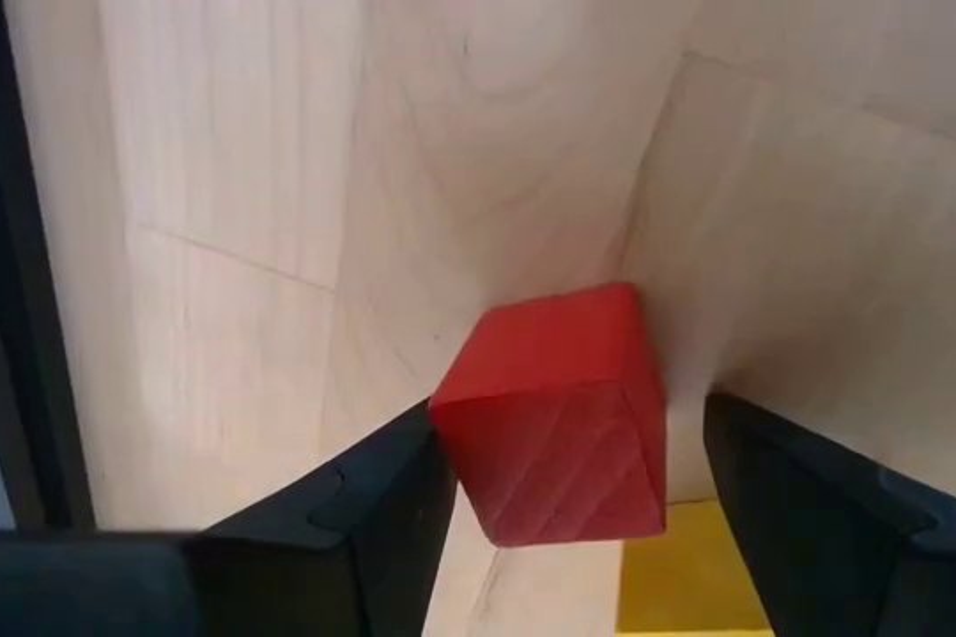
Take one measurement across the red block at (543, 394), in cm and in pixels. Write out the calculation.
Actual size ≈ 4.0 cm
Edge pixels: (525, 301), (573, 540)
Size in pixels = √((573 − 525)² + (540 − 301)²) = 244 px
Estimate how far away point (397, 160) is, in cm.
9.3
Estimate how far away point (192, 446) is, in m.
0.137
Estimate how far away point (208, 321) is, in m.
0.117
